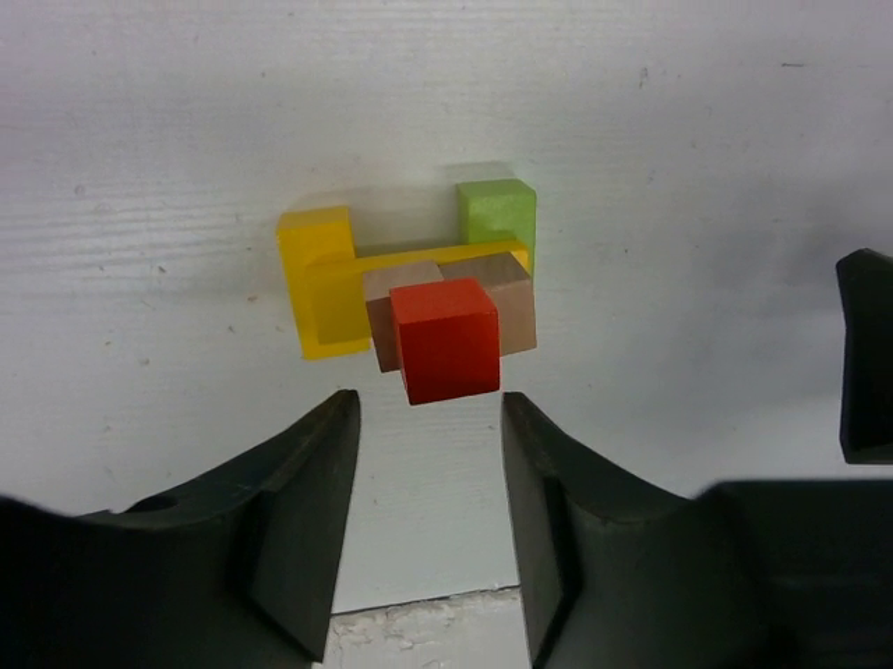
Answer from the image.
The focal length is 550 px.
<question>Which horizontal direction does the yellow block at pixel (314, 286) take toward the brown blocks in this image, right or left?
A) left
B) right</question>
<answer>B)</answer>
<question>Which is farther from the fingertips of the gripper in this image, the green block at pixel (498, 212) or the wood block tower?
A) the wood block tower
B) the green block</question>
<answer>B)</answer>
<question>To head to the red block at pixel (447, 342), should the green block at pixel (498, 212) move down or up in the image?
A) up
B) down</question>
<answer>B)</answer>
